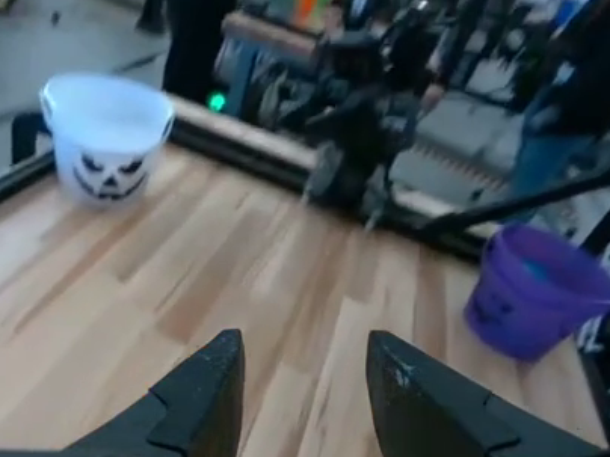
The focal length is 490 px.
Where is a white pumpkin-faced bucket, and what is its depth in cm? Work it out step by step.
Location: (113, 141)
Endpoints: (45, 121), (157, 158)
Size in the image = sqrt((157 - 45)^2 + (158 - 121)^2) = 118 px
Physical size: about 13.1 cm
Depth = focal length * physical size / size in the image = 490 * 13.1 / 118 = 54.4 cm
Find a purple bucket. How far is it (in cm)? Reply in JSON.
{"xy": [545, 288], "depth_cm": 52.6}
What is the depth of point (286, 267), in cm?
61.7
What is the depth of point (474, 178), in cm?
361.0
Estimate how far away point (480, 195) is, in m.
3.40
